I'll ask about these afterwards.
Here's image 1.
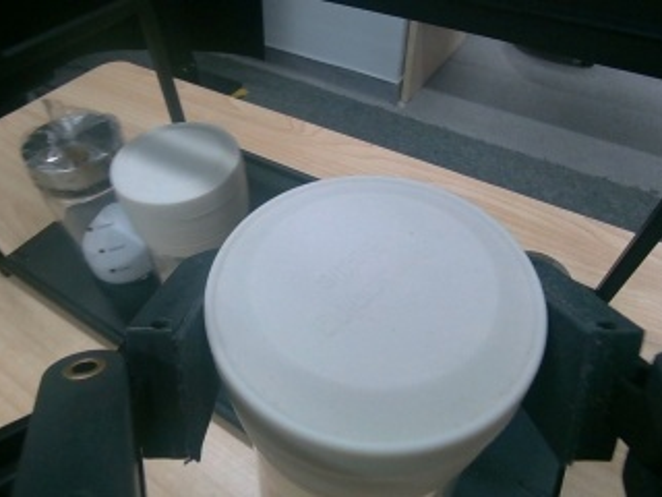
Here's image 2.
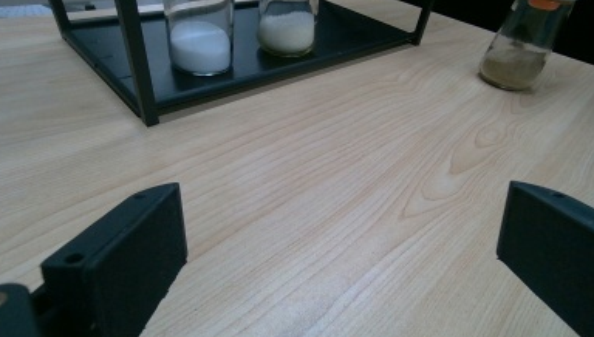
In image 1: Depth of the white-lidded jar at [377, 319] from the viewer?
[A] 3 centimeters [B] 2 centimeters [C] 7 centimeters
C
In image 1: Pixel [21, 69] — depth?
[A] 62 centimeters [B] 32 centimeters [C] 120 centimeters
B
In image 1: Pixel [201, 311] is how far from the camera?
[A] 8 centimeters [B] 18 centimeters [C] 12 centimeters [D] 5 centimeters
A
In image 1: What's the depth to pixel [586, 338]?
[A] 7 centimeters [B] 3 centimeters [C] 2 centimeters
A
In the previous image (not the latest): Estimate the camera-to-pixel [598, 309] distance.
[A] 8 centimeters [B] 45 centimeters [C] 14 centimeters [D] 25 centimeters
A
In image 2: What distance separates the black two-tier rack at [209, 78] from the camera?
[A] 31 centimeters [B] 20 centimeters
A
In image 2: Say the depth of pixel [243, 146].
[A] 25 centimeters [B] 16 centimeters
A
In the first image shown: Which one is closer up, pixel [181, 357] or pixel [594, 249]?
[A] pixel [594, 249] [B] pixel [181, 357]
B
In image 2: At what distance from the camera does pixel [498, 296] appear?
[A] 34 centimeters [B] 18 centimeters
B
